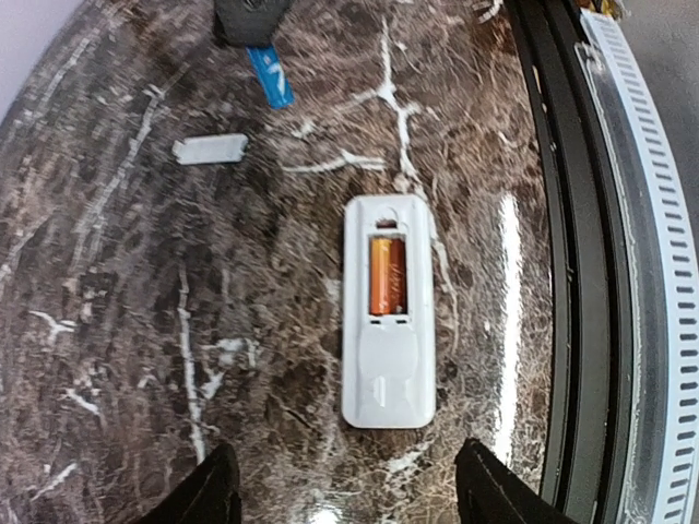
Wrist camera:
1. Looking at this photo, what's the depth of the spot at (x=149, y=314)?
0.238 metres
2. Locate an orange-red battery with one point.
(x=387, y=275)
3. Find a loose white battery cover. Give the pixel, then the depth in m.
(x=210, y=149), 0.272 metres
